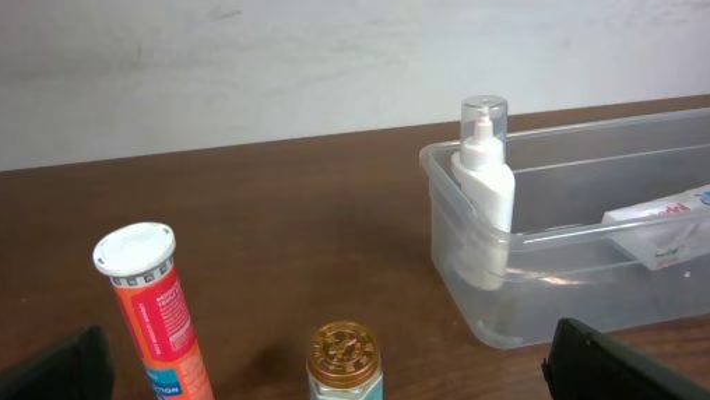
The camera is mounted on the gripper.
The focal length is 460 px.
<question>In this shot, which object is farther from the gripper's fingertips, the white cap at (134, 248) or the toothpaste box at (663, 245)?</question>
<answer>the toothpaste box</answer>
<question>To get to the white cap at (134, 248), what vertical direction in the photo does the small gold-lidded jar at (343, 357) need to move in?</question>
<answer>up</answer>
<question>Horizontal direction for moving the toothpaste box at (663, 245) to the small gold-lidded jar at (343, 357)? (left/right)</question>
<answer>left</answer>
